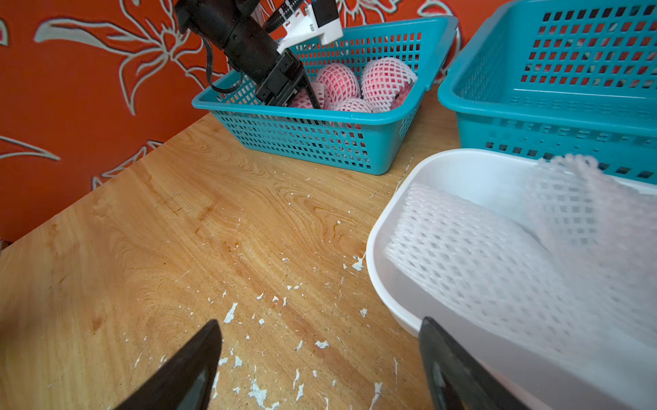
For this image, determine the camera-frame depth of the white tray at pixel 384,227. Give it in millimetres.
I'd say 185 millimetres.
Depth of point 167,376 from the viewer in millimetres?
It's 66 millimetres away.
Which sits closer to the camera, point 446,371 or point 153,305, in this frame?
The nearer one is point 446,371.
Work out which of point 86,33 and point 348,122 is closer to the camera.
That would be point 348,122.
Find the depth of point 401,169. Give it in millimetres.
Roughly 313 millimetres from the viewpoint.
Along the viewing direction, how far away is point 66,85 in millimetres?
Looks like 457 millimetres.
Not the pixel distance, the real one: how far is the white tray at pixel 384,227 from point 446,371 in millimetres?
Around 113 millimetres.
